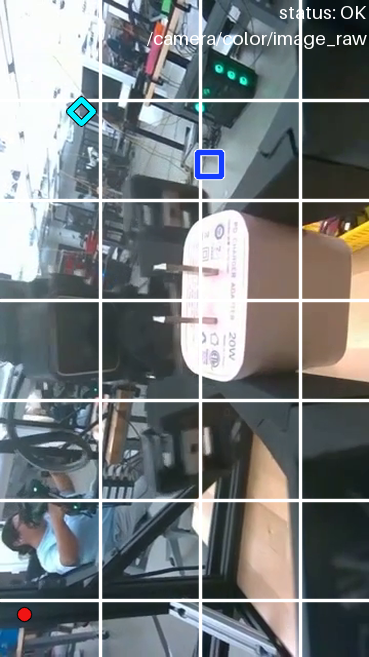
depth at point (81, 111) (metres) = 4.04
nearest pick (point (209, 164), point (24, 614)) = point (24, 614)
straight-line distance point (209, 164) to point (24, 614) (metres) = 4.09
